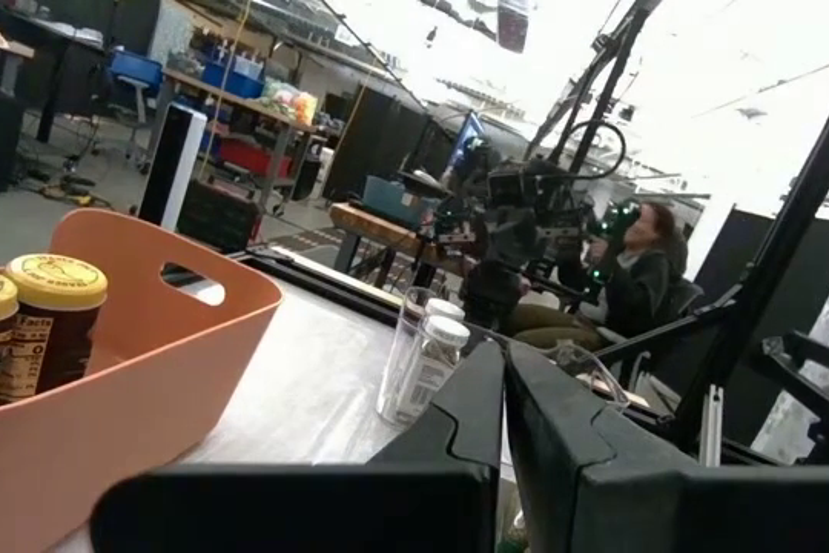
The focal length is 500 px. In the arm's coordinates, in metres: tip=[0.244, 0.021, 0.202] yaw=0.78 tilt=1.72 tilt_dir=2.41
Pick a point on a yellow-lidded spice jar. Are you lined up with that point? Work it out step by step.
Yellow-lidded spice jar: at (60, 283)
Going straight down, the gripper lands: below the image
Gap right in the image ≈ -0.212 m
Gap up in the image ≈ 0.161 m
Image right, in the arm's axes = (cos(yaw), sin(yaw)) = (cos(0.78), sin(0.78)) = (0.711, 0.703)
Image up, in the arm's axes = (-sin(yaw), cos(yaw)) = (-0.703, 0.711)
Move = gap right * image right + gap up * image up = -0.212 * (0.711, 0.703) + 0.161 * (-0.703, 0.711) = (-0.264, -0.035) m
Goal = tip + move = (0.244, 0.021) + (-0.264, -0.035) = (-0.020, -0.014) m
Length of the move = sqrt((-0.264)^2 + (-0.035)^2) = 0.266 m
Lined up (within 0.02 m)? 0.266 >= 0.02, so no
